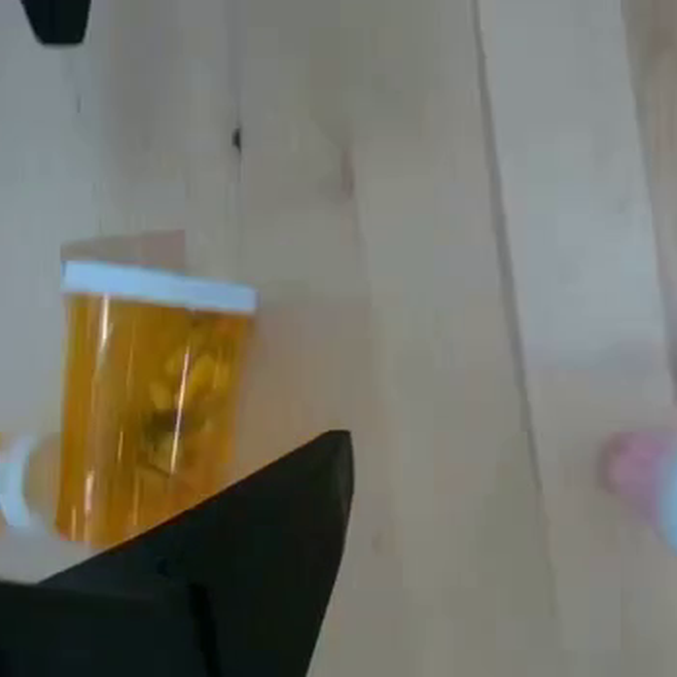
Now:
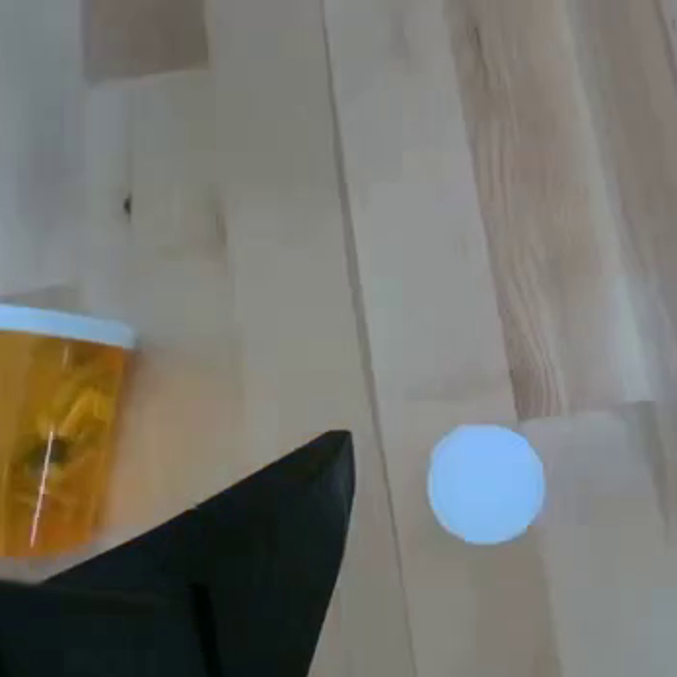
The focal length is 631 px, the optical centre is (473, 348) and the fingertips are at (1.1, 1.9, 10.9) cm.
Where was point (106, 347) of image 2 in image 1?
[223, 313]
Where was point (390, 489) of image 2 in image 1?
[538, 470]
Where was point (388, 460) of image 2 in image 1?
[536, 439]
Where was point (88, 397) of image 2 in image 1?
[206, 366]
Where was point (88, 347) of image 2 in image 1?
[204, 314]
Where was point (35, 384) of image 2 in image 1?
[149, 350]
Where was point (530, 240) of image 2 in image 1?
out of view
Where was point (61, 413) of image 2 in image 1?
[177, 382]
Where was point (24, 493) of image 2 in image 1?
[146, 470]
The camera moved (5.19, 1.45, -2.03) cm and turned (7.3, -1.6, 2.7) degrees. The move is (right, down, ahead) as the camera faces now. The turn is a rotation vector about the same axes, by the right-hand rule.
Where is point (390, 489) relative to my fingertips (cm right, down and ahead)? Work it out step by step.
Same point in image 1: (538, 470)
Lens distortion: small
Corrected for the turn = (538, 470) rotated by (-7.3, 1.6, -2.7) degrees = (566, 553)
Shift in x = 566 − 390 = 176 px
Pixels from centre = 566 − 473 = 93 px
Depth = (focal length × move right − pixels from centre × move ahead) / shift = (631 × 5.19 − 93 × (-2.03)) / 176 = (3274.89 − (-188.79)) / 176 = 3463.68 / 176 = 19.7 cm
Right of the camera = (x − centre x) × depth / focal length = (390 − 473) × 19.7 / 631 = -2.6 cm
Down from the camera = (y − centre y) × depth / focal length = (489 − 348) × 19.7 / 631 = 4.4 cm
From the fingertips = (right, down, depth) − fingertips = (-2.6, 4.4, 19.7) − (1.1, 1.9, 10.9) = (-3.7, 2.5, 8.8) cm
Between the fingers? no
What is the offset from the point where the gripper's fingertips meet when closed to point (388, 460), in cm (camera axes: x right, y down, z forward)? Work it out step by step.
Same point in image 1: (536, 439)
Lens distortion: small
Corrected for the turn = (536, 439) rotated by (-7.3, 1.6, -2.7) degrees = (562, 520)
Shift in x = 562 − 388 = 174 px
Pixels from centre = 562 − 473 = 89 px
Depth = (focal length × move right − pixels from centre × move ahead) / shift = (631 × 5.19 − 89 × (-2.03)) / 174 = (3274.89 − (-180.67)) / 174 = 3455.56 / 174 = 19.9 cm
Right of the camera = (x − centre x) × depth / focal length = (388 − 473) × 19.9 / 631 = -2.7 cm
Down from the camera = (y − centre y) × depth / focal length = (460 − 348) × 19.9 / 631 = 3.5 cm
From the fingertips = (right, down, depth) − fingertips = (-2.7, 3.5, 19.9) − (1.1, 1.9, 10.9) = (-3.8, 1.6, 9.0) cm
Between the fingers? no
